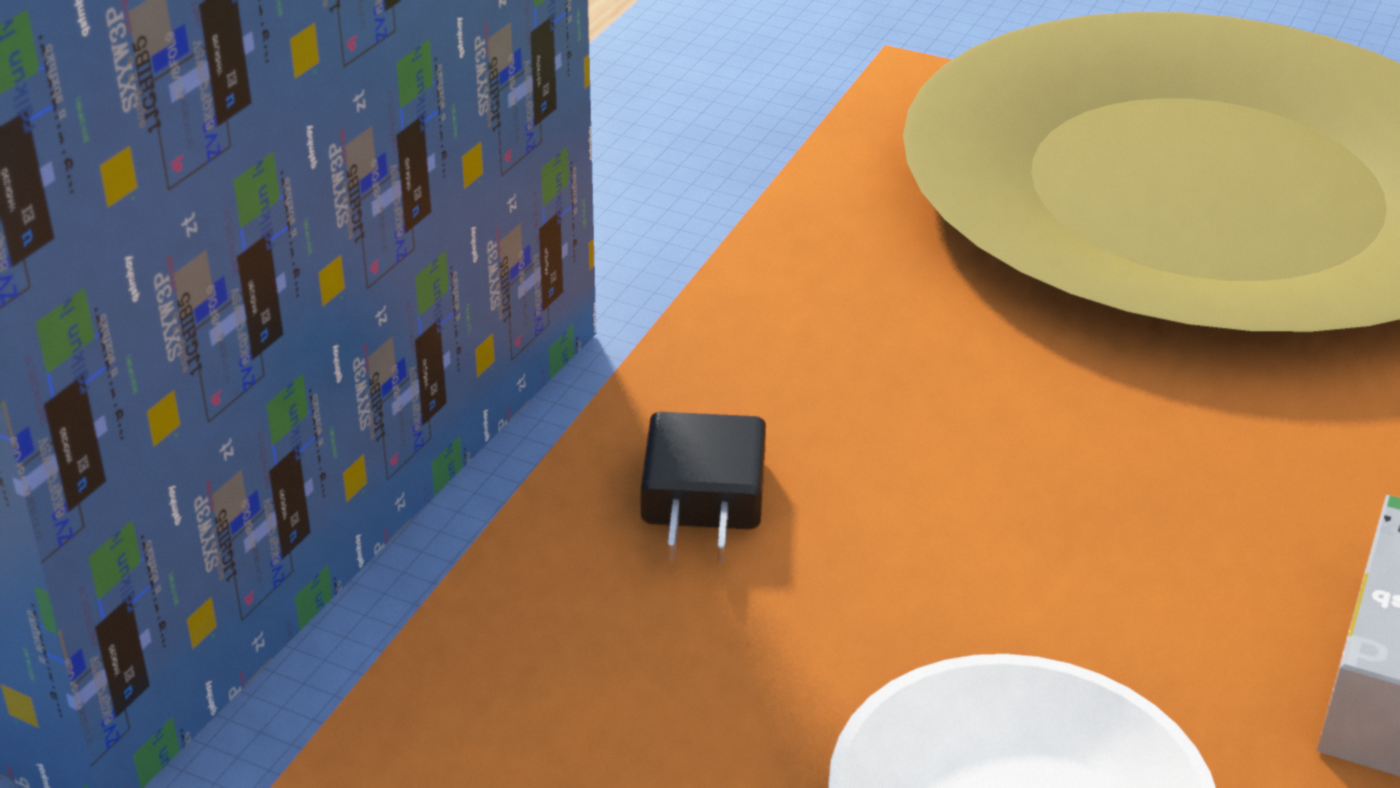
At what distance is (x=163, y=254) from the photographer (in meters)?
0.417

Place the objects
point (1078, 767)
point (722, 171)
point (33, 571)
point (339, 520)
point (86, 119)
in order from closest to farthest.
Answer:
point (86, 119) → point (33, 571) → point (1078, 767) → point (339, 520) → point (722, 171)

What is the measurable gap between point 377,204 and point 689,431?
11.3 cm

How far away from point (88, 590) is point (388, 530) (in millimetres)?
116

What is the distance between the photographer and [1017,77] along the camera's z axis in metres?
0.718

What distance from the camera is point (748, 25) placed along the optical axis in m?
0.774

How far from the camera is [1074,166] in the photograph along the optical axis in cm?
68.5

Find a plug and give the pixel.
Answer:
(703, 473)

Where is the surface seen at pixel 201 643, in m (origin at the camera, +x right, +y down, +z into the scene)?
(-0.115, 0.057, 0.472)

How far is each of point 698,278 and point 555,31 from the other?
123 mm

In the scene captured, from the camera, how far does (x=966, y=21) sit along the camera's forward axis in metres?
0.778

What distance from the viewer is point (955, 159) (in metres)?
0.671

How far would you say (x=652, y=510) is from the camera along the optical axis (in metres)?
0.539

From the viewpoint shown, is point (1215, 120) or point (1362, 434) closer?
point (1362, 434)

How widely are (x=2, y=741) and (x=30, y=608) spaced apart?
5.4cm

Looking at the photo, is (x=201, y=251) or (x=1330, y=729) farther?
(x=1330, y=729)

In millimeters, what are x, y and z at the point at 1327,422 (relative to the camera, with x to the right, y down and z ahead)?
(178, 8, 582)

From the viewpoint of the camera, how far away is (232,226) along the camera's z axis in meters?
0.435
